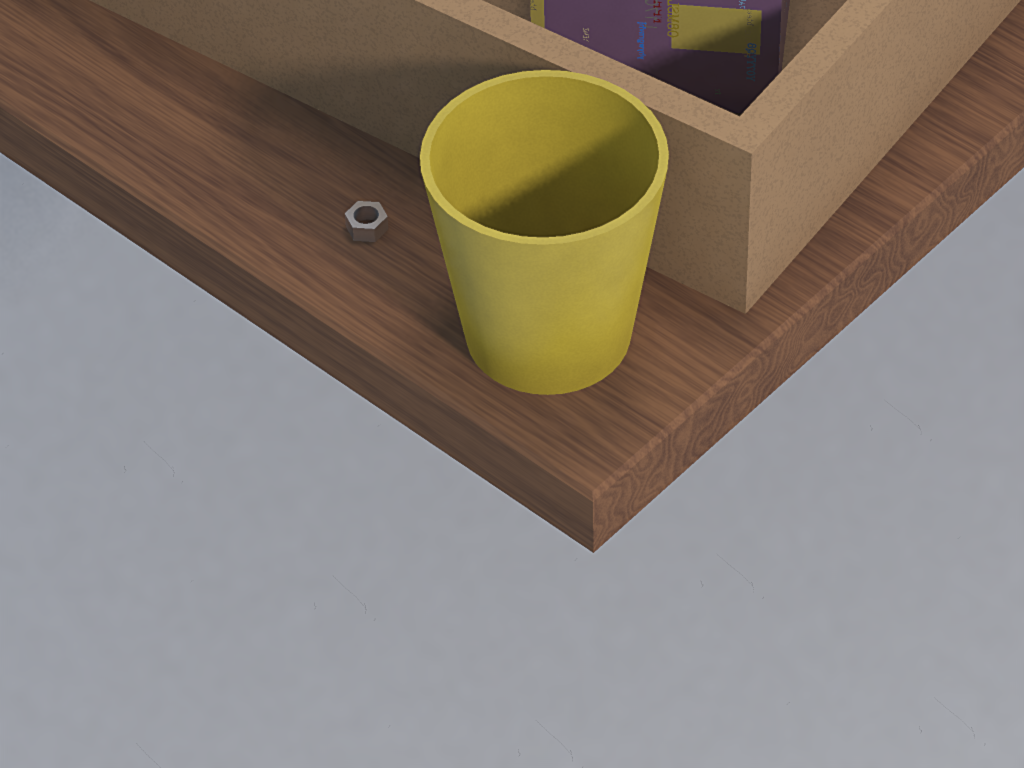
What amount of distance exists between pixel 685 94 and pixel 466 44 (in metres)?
0.081

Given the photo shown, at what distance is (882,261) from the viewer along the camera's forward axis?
46.65 inches

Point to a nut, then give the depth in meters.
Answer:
(366, 213), 1.188 meters

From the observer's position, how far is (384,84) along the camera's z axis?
1194 mm

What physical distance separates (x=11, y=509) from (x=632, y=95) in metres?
1.006

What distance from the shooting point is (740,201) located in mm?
1119

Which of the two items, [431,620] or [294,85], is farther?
[431,620]

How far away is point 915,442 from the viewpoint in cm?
205.9

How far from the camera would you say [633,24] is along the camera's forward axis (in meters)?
1.191

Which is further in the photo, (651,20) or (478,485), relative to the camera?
(478,485)

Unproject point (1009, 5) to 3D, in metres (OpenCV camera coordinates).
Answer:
(0.180, -0.137, 1.249)

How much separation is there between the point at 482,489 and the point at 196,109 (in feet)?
2.741

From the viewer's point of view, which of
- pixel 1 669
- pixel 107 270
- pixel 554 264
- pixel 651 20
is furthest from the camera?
pixel 107 270

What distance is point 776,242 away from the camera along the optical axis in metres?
1.152

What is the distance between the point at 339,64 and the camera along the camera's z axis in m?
1.202

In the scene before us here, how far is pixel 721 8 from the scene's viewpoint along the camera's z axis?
3.870ft

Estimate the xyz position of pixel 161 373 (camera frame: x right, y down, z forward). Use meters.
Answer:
(-0.214, -0.006, 2.111)

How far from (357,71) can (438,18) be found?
0.057 metres
